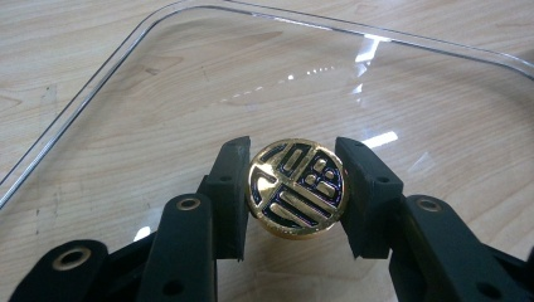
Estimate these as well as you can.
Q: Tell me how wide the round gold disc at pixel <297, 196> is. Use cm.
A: Around 3.1 cm, I'd say.
